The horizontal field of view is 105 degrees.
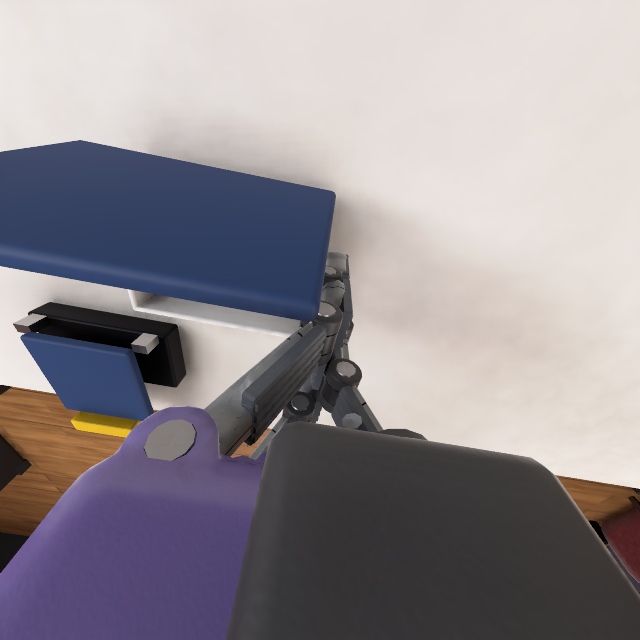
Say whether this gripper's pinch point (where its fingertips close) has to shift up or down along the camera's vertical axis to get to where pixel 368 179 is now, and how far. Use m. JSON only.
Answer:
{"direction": "up", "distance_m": 0.104}

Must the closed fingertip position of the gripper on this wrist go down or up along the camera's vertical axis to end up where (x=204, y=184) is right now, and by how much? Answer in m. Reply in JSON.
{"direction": "up", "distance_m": 0.062}

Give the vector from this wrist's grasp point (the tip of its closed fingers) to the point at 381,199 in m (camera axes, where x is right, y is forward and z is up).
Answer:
(0.045, 0.037, 0.092)

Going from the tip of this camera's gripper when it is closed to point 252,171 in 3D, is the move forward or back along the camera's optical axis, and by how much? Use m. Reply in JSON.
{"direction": "forward", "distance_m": 0.033}

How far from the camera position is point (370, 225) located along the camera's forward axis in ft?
0.66

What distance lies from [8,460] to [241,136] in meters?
3.37

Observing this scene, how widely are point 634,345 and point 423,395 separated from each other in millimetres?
210

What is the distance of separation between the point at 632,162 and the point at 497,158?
0.09 meters

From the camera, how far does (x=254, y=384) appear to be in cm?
5.6

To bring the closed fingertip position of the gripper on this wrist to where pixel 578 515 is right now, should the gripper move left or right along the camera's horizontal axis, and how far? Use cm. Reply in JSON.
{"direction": "right", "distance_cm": 2.0}

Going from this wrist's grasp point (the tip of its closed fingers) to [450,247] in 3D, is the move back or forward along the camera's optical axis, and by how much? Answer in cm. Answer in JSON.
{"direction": "forward", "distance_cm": 5.3}

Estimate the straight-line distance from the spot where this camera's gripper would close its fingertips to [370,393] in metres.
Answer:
0.19

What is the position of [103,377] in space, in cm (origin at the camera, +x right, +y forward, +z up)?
(-22.0, 24.8, -5.9)

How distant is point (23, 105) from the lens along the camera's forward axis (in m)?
0.17

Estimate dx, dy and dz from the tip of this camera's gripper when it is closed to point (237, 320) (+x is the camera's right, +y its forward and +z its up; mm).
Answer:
(-75, 56, -3)

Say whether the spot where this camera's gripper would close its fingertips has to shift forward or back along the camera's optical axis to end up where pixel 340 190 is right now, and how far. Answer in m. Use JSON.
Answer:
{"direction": "forward", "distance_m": 0.036}

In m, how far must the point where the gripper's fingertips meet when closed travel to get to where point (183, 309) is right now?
0.13

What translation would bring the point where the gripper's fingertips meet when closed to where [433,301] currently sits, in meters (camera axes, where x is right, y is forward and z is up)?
(0.106, 0.082, 0.016)

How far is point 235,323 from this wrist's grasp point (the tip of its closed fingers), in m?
0.09

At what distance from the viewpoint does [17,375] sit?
0.34m
